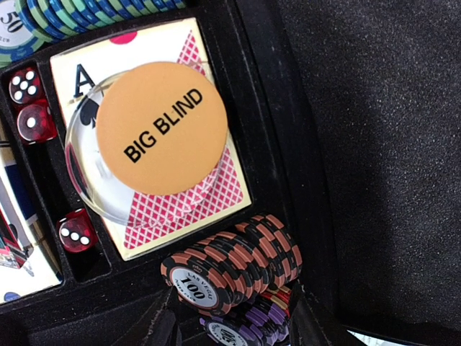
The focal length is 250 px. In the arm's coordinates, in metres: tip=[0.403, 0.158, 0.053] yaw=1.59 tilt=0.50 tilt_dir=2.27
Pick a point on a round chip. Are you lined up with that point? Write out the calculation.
Round chip: at (204, 290)
Spot straight below the gripper: (230, 290)
Error right in the picture ≈ -0.010 m
Error up in the picture ≈ -0.002 m
Picture right, in the arm's axes = (cos(yaw), sin(yaw)) = (cos(1.59), sin(1.59)) = (-0.019, 1.000)
Picture up, in the arm's axes = (-sin(yaw), cos(yaw)) = (-1.000, -0.019)
Move = error right × picture right + error up × picture up = -0.010 × (-0.019, 1.000) + (-0.002) × (-1.000, -0.019) = (0.002, -0.010) m
Goal = tip + move = (0.403, 0.158) + (0.002, -0.010) = (0.405, 0.148) m
Length of the move = √(0.002² + (-0.010)²) = 0.010 m
Lined up (within 0.02 m)? 0.010 < 0.02, so yes
